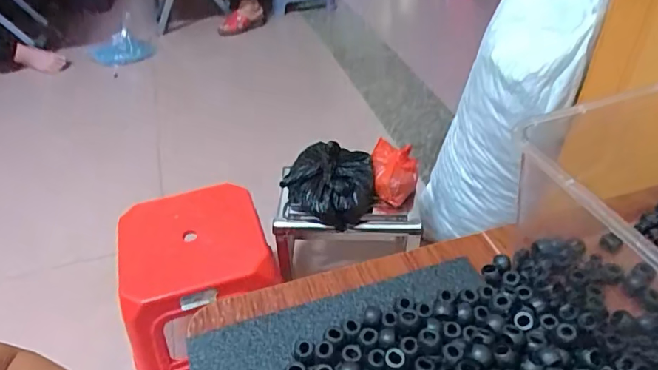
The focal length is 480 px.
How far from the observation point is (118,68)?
2020mm

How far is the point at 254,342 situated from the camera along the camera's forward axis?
14.81 inches

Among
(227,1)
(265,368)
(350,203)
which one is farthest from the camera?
(227,1)

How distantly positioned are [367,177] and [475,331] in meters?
0.65

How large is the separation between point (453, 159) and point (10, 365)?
868 millimetres

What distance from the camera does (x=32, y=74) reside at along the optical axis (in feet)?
6.51

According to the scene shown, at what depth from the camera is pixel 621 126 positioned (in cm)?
58.3

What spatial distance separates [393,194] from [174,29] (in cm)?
187.0

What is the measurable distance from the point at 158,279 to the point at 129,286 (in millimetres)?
46

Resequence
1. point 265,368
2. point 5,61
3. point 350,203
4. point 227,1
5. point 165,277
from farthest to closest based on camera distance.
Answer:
1. point 227,1
2. point 5,61
3. point 350,203
4. point 165,277
5. point 265,368

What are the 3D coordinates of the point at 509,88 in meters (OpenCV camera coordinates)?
(0.286, -0.153, 0.764)

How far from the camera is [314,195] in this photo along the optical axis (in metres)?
0.94

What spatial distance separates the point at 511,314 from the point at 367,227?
590 millimetres

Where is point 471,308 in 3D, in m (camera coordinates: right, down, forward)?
(0.113, 0.098, 0.383)

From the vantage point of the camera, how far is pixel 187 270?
0.81m

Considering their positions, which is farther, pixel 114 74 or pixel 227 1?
pixel 227 1

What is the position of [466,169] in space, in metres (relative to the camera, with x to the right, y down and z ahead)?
(0.270, -0.030, 0.950)

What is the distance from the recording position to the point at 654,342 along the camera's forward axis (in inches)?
14.25

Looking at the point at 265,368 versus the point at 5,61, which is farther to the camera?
the point at 5,61

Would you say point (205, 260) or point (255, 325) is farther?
point (205, 260)

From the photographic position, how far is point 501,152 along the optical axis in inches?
33.66

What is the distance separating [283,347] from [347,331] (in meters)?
0.05

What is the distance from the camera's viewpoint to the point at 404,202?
96.9cm
